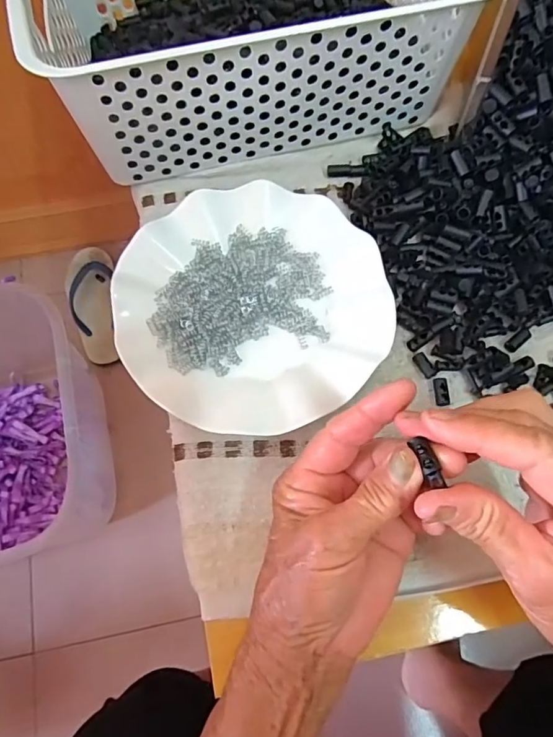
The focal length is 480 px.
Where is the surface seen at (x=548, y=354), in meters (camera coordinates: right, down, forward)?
(0.189, -0.010, 0.335)

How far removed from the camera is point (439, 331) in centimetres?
33.6

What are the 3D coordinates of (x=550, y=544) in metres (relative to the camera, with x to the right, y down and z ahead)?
(0.114, 0.073, 0.202)

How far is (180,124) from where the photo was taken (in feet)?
1.10

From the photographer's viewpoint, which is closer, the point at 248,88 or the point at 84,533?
the point at 248,88

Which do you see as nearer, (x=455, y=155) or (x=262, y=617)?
(x=262, y=617)

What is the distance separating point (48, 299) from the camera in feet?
2.10

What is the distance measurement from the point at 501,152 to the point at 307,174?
142mm

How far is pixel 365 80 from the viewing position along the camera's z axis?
339 millimetres

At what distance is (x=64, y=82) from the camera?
0.29 meters

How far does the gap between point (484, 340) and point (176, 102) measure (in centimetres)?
26.4

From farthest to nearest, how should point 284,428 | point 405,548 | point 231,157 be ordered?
1. point 231,157
2. point 284,428
3. point 405,548

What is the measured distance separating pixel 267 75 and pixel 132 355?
0.664 feet

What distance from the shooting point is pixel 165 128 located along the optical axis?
33.6cm

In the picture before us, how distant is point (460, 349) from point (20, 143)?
692 millimetres

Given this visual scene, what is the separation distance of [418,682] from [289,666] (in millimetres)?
546

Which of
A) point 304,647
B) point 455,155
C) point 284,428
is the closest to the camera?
point 304,647

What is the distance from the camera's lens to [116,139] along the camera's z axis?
0.33 m

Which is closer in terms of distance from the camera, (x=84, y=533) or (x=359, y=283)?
(x=359, y=283)

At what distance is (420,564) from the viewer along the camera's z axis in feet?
0.96

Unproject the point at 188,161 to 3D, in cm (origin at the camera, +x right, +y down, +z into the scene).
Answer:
(-6.8, -16.0, 37.3)

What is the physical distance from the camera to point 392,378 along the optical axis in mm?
335

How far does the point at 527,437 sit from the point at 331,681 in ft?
0.50
